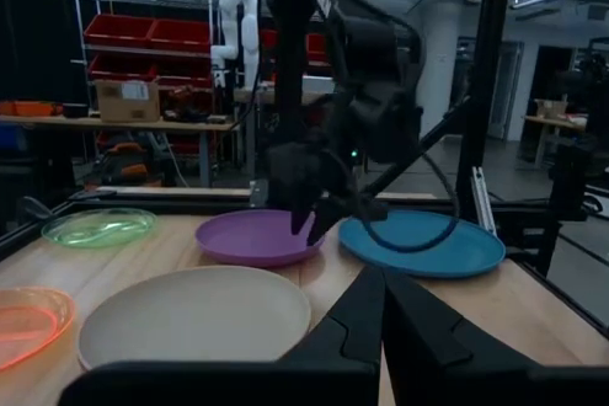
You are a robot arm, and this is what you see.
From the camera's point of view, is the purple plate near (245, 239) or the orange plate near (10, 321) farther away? the purple plate
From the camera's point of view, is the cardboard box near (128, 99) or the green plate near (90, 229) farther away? the cardboard box
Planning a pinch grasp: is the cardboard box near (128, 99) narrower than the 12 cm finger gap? no
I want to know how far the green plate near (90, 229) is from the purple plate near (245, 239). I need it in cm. about 24.7 cm
